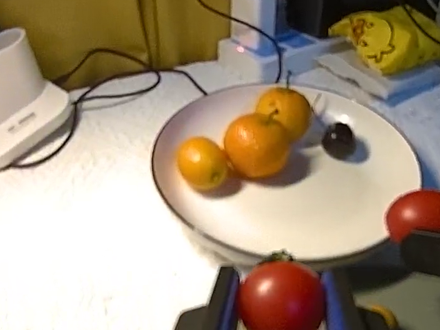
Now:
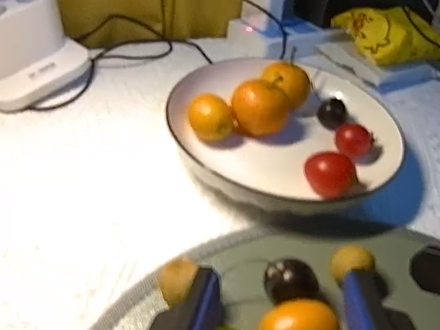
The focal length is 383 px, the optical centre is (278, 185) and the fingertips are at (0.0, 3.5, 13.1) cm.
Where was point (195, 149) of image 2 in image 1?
[186, 205]
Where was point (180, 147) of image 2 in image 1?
[168, 206]
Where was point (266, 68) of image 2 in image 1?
[260, 97]
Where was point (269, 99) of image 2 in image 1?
[264, 137]
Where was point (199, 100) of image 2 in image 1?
[187, 146]
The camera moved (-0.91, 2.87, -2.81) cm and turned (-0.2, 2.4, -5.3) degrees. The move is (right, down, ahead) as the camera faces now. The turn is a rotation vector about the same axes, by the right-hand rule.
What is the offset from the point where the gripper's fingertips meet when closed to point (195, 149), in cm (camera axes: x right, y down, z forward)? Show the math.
Same point in image 1: (186, 205)
Lens distortion: small
Corrected for the turn = (186, 205) rotated by (0.2, -2.4, 5.3) degrees = (167, 194)
Shift in y = 194 - 149 = 45 px
Pixels from centre = 194 - 185 = 9 px
Depth = (focal length * move down - pixels from centre * move ahead) / shift = (383 * 2.87 - 9 * (-2.81)) / 45 = (1099.21 - (-25.29)) / 45 = 1124.5 / 45 = 25.0 cm
Right of the camera: about -5.6 cm
Down from the camera: about -2.4 cm
From the fingertips = (right, down, depth) - fingertips = (-5.6, -2.4, 25.0) - (0.0, 3.5, 13.1) = (-5.6, -5.9, 11.9) cm
Between the fingers? no
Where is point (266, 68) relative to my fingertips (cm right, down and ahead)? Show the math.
Same point in image 1: (260, 97)
Lens distortion: too large to triangulate
Depth by eye: about 30.7 cm
Right of the camera: about -1.0 cm
Down from the camera: about -9.7 cm
From the fingertips = (right, down, depth) - fingertips = (-1.0, -9.7, 30.7) - (0.0, 3.5, 13.1) = (-1.0, -13.2, 17.6) cm
Between the fingers? no
